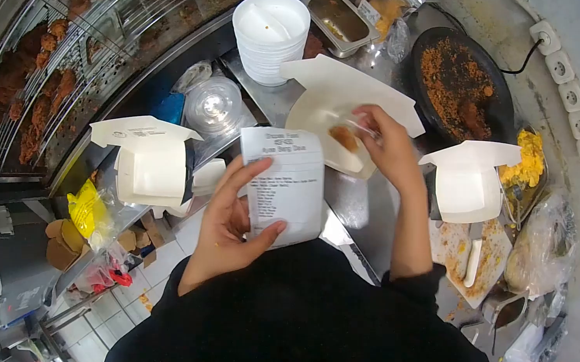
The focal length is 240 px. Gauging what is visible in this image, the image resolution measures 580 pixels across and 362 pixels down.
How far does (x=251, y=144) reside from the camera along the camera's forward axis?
8.55 inches

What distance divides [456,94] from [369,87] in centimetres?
32.6

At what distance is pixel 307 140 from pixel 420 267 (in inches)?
10.15

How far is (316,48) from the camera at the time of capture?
516 millimetres

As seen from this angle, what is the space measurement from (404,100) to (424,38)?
28.3 centimetres

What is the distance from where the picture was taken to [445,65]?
46.6 cm

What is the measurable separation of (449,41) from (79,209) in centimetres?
108.0

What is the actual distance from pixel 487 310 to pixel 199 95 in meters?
0.988

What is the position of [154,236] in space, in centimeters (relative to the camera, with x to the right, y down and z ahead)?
(-66.6, 26.3, 101.2)

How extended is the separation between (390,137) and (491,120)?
0.442 meters

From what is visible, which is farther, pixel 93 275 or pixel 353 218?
pixel 93 275

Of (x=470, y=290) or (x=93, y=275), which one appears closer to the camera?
(x=470, y=290)

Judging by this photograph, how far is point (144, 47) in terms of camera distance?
374 millimetres

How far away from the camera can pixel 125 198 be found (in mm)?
456

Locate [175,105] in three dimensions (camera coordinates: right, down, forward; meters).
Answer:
(-0.263, -0.176, 0.486)

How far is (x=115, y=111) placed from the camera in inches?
15.52

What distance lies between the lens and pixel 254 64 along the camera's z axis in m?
0.411

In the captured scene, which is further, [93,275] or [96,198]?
[93,275]

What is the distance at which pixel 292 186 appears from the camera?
9.39 inches

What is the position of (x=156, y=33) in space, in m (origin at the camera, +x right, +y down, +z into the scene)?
(-0.282, -0.316, 0.376)

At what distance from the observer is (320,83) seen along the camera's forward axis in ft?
1.335
